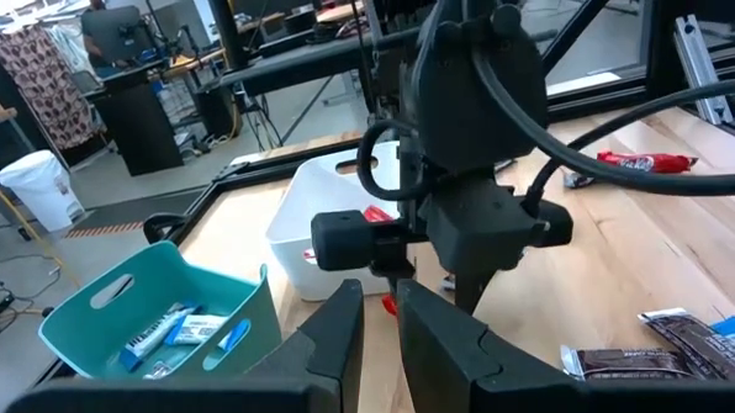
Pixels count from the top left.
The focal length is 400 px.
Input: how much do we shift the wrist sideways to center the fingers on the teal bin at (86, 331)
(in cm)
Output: 26.6cm left, more or less.
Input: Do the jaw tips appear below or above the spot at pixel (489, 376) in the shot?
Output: The jaw tips appear above the spot at pixel (489, 376) in the shot.
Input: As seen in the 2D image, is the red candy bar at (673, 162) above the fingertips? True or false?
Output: True.
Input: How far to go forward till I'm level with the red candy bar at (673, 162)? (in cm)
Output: Around 30.3cm forward.
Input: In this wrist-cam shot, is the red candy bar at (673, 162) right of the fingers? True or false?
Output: true
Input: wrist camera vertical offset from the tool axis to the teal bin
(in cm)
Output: Just 17.7cm down.
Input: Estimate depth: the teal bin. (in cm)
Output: Approximately 39.3cm.
